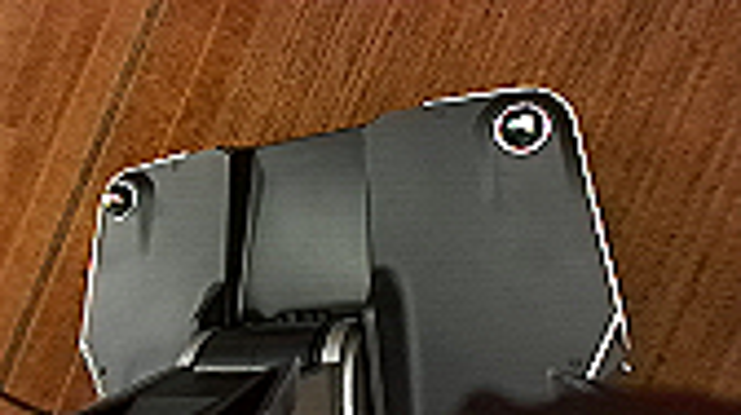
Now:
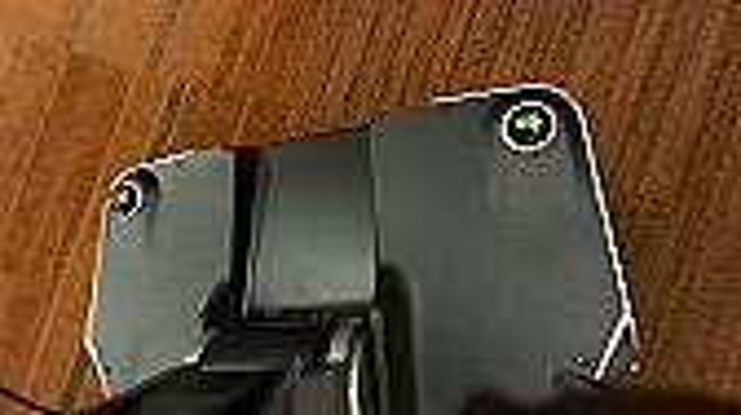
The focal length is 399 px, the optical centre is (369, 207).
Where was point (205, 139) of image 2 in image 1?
[199, 140]
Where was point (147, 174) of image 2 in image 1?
[142, 175]
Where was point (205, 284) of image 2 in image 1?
[200, 284]
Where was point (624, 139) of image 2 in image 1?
[617, 139]
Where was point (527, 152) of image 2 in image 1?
[519, 152]
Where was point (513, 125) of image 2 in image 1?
[505, 126]
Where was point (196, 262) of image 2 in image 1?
[191, 263]
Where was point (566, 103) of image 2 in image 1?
[557, 103]
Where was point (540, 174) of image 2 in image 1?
[533, 175]
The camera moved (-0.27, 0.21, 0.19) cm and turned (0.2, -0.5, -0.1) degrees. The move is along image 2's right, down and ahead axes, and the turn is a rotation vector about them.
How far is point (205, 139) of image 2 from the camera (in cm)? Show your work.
In image 1: (199, 140)
Lens distortion: small
With the camera's turn undone = (199, 140) rotated by (-0.2, 0.5, 0.1) degrees = (203, 141)
Disparity in x = 203 - 205 = -2 px, too small to triangulate
Estimated depth ≈ 87.0 cm
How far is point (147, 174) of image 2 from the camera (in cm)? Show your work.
In image 1: (142, 175)
Lens distortion: small
With the camera's turn undone = (142, 175) rotated by (-0.2, 0.5, 0.1) degrees = (147, 176)
Disparity in y = 176 - 174 = 2 px, too small to triangulate
Estimated depth ≈ 56.3 cm
